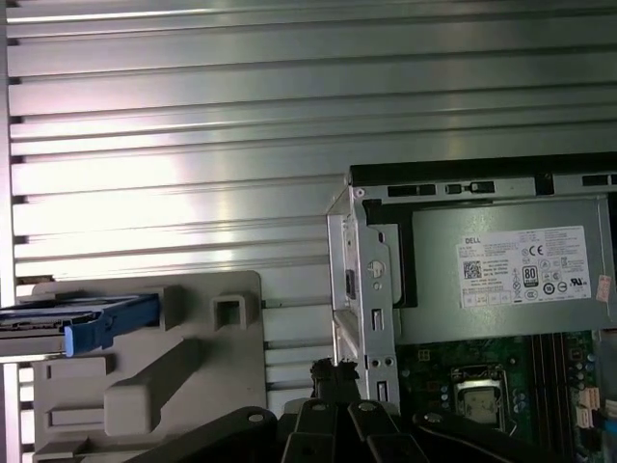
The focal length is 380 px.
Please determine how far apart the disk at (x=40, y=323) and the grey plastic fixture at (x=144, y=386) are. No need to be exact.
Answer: 69 mm
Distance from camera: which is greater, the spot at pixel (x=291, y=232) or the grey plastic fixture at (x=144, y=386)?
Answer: the spot at pixel (x=291, y=232)
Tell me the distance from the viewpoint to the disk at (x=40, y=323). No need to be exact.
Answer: 216 mm
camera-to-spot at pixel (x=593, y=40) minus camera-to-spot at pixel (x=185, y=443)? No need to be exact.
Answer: 298 mm
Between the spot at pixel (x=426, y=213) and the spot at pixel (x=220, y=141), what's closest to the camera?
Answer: the spot at pixel (x=426, y=213)
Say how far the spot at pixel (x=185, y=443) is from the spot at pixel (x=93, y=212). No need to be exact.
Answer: 341 mm
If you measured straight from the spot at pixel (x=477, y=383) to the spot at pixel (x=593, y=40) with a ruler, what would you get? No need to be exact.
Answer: 369 mm
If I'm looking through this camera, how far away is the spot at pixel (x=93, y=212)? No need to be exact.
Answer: 372 mm
